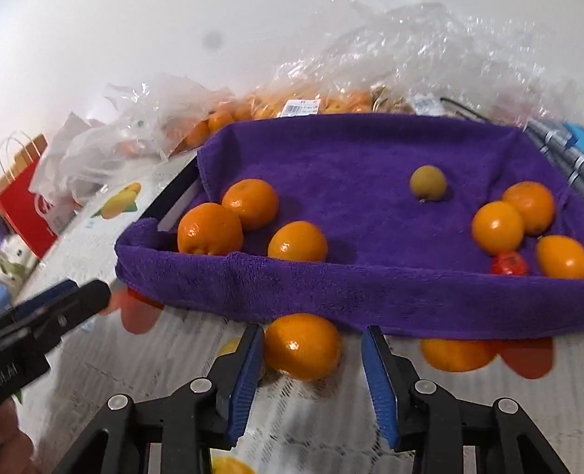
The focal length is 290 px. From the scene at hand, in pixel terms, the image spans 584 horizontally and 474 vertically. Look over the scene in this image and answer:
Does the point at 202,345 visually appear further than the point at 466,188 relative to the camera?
No

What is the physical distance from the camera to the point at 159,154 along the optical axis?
0.353 m

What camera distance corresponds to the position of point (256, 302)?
0.143m

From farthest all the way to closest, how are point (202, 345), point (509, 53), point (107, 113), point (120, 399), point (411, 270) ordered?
point (107, 113)
point (509, 53)
point (202, 345)
point (411, 270)
point (120, 399)

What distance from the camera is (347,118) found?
27.2 centimetres

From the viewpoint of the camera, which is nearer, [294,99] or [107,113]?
[294,99]

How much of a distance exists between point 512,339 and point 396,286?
0.255 ft

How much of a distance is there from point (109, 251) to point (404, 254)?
0.264 metres

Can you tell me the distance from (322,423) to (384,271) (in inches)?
2.92

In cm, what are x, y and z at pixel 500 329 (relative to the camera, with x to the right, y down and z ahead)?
(10.2, 4.4, 10.7)

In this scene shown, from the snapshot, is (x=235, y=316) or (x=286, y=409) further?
(x=235, y=316)

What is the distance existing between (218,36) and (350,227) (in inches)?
16.50

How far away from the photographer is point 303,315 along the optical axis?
0.124m

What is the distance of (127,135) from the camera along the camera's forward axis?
306 millimetres

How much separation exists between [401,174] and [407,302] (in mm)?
143

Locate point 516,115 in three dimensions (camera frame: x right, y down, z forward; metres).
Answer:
(0.269, -0.158, 0.245)

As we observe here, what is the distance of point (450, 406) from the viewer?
2.15 inches

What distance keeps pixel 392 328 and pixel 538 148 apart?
22.7 cm

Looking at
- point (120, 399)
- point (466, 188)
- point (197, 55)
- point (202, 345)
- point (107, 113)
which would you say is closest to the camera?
point (120, 399)

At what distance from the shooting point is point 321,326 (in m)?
0.118

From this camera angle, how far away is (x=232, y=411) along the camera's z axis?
0.215 feet

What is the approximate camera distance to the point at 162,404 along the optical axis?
0.066m

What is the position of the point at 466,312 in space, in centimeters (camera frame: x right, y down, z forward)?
(8.0, 3.4, 11.0)
